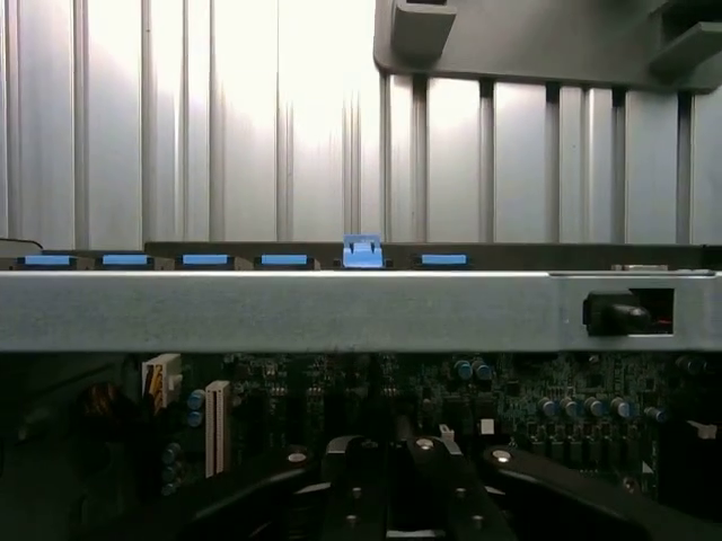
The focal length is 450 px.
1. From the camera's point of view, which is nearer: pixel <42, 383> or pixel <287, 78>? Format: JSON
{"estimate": "pixel <42, 383>"}
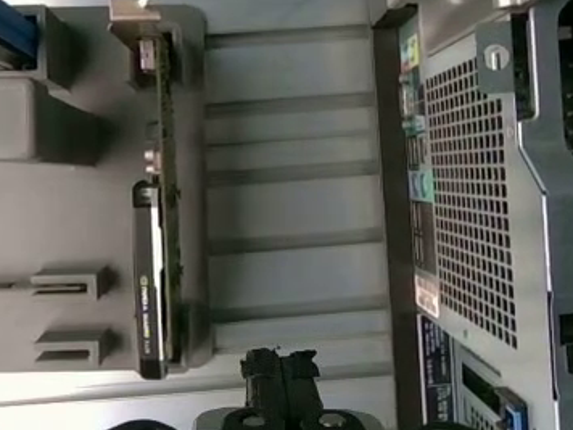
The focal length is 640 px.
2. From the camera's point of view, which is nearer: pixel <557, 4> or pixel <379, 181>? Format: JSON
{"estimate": "pixel <557, 4>"}
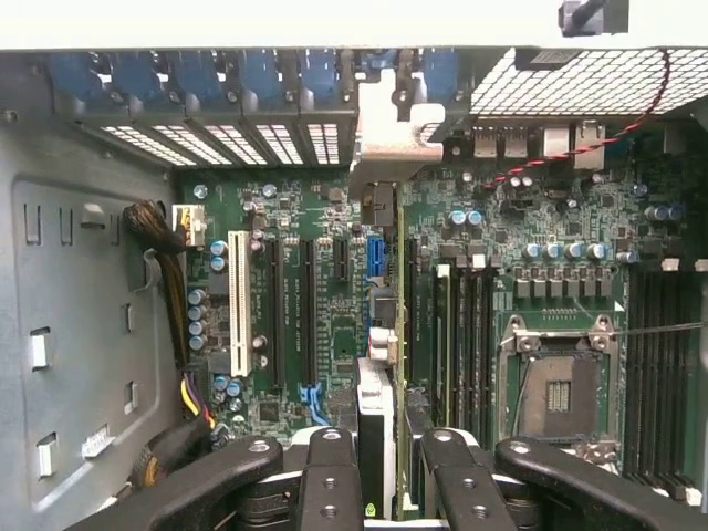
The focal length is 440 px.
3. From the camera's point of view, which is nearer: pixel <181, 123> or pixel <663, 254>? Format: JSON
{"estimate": "pixel <181, 123>"}
